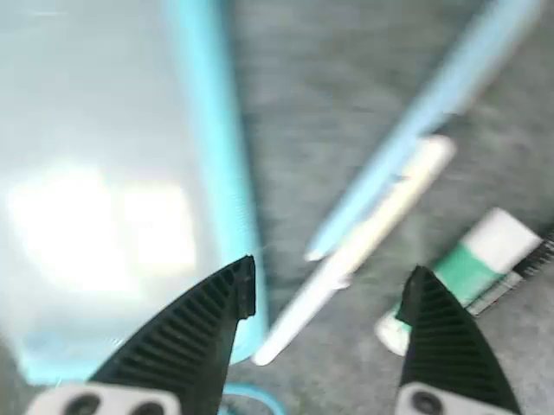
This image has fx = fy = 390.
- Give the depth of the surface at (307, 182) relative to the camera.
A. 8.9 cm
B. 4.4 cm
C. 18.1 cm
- C. 18.1 cm
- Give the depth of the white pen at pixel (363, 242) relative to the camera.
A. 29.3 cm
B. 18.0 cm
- B. 18.0 cm
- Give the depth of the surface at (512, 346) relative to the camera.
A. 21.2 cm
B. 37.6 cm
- A. 21.2 cm
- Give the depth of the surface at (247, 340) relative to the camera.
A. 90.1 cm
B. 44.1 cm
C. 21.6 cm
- C. 21.6 cm
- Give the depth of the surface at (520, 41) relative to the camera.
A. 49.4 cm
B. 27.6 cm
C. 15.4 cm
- C. 15.4 cm
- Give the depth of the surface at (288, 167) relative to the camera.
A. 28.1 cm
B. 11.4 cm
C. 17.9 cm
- C. 17.9 cm
